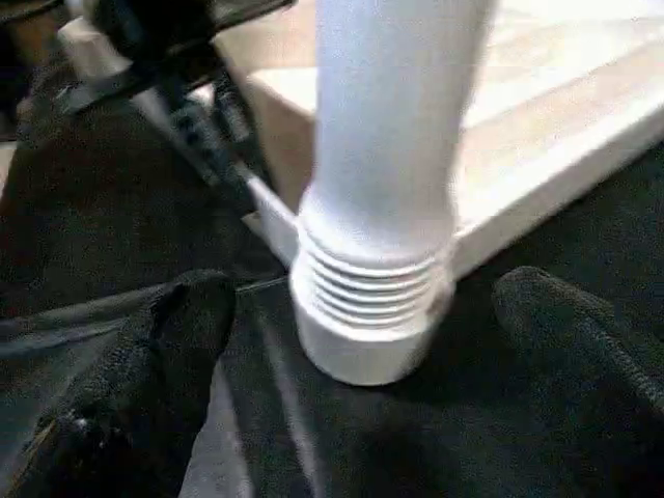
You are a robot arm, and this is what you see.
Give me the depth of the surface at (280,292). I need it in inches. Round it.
About 8in.
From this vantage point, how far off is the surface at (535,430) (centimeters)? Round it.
Close to 16cm.
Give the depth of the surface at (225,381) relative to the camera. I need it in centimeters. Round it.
Maybe 17cm.
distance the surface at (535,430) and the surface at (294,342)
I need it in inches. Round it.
Looks like 4in.
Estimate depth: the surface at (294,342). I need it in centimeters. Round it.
Looks like 18cm.
